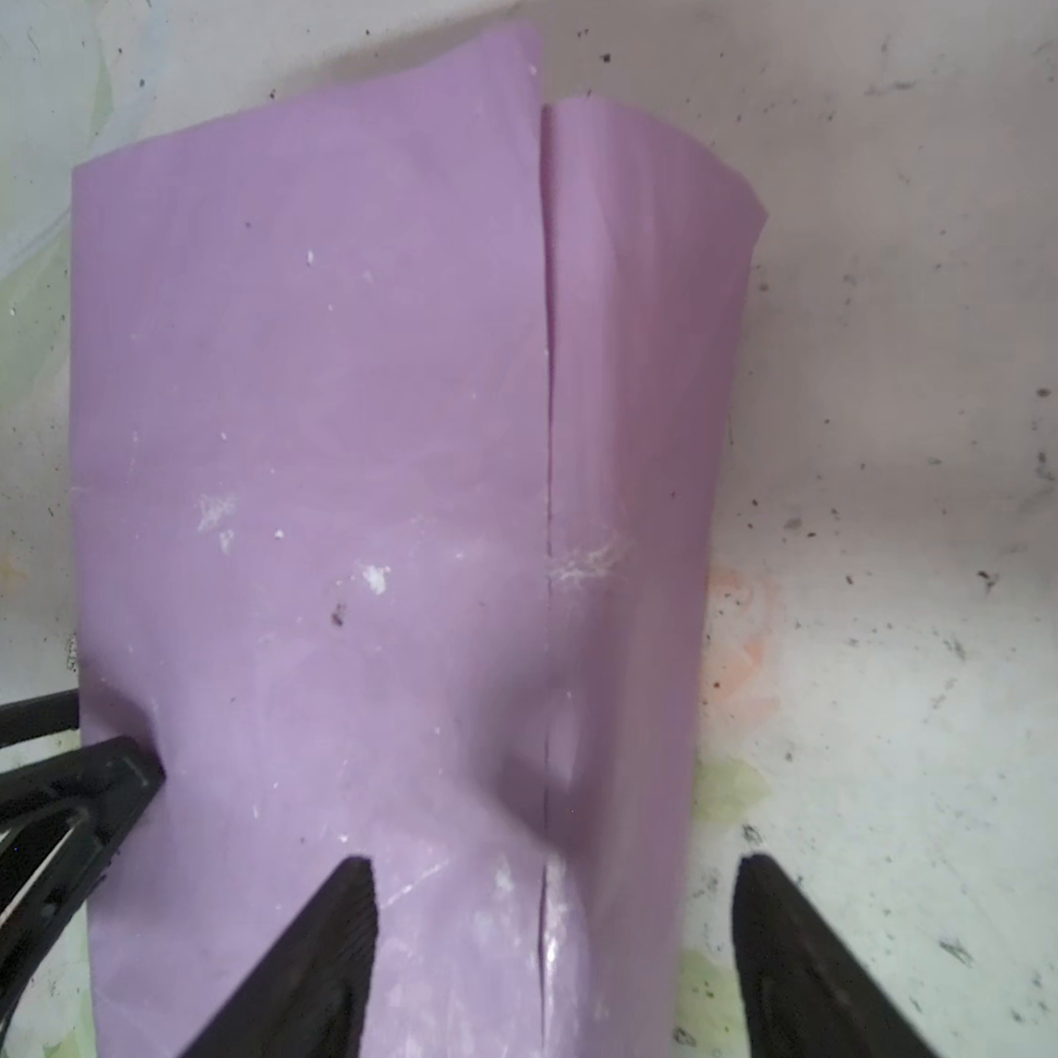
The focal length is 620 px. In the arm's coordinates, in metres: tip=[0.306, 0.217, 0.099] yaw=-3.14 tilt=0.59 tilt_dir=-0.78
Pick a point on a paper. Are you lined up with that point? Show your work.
Paper: pixel (359, 628)
Where the gripper would land: (591, 834)
Error right in the picture ≈ -0.045 m
Error up in the picture ≈ 0.032 m
Picture right, in the arm's axes = (cos(yaw), sin(yaw)) = (cos(-3.14), sin(-3.14)) = (-1.000, -0.002)
Picture up, in the arm's axes = (-sin(yaw), cos(yaw)) = (0.002, -1.000)
Move = error right × picture right + error up × picture up = -0.045 × (-1.000, -0.002) + 0.032 × (0.002, -1.000) = (0.045, -0.032) m
Goal = tip + move = (0.306, 0.217) + (0.045, -0.032) = (0.351, 0.185) m
Distance to move = √(0.045² + (-0.032)²) = 0.055 m
Lined up (within 0.02 m)? 0.055 ≥ 0.02, so no
